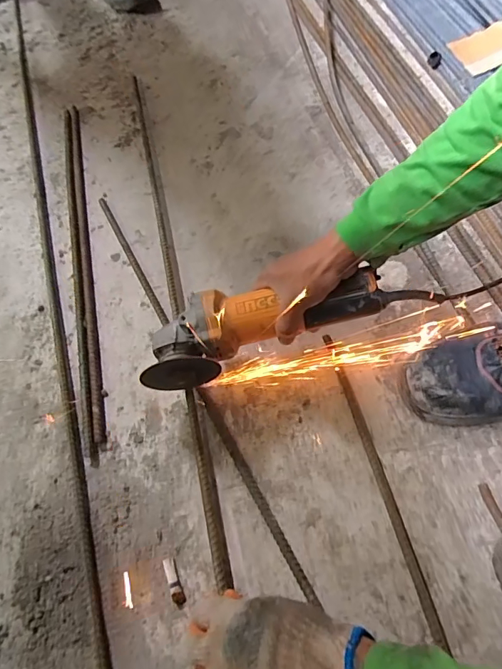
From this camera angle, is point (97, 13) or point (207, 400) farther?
point (97, 13)

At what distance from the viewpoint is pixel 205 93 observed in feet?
2.812

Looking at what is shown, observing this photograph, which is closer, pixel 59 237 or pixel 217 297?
pixel 217 297

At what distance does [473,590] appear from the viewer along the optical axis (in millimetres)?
428

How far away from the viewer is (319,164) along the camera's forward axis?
0.742 m

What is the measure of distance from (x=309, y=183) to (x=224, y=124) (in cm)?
21.1

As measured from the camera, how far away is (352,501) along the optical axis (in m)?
0.481

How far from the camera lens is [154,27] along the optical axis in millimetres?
982

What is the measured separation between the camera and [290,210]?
0.699 metres

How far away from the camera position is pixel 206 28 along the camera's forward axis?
975mm

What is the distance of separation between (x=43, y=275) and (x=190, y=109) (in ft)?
1.409

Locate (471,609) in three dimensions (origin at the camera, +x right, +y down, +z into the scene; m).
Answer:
(0.212, 0.265, 0.423)

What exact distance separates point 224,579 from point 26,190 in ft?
2.200

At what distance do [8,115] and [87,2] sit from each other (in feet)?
1.433

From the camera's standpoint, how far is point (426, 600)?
0.413 metres

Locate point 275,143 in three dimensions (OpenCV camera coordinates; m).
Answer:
(0.043, -0.337, 0.774)

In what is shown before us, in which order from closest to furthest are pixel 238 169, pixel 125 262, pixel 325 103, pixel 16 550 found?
pixel 16 550
pixel 125 262
pixel 238 169
pixel 325 103

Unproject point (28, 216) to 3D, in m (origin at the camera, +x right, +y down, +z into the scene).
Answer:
(-0.359, -0.191, 0.711)

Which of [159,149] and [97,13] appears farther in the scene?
[97,13]

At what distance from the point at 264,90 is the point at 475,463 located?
0.743 metres

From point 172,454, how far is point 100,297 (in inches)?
10.11

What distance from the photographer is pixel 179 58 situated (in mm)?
923

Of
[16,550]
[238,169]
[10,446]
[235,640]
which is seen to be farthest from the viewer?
[238,169]
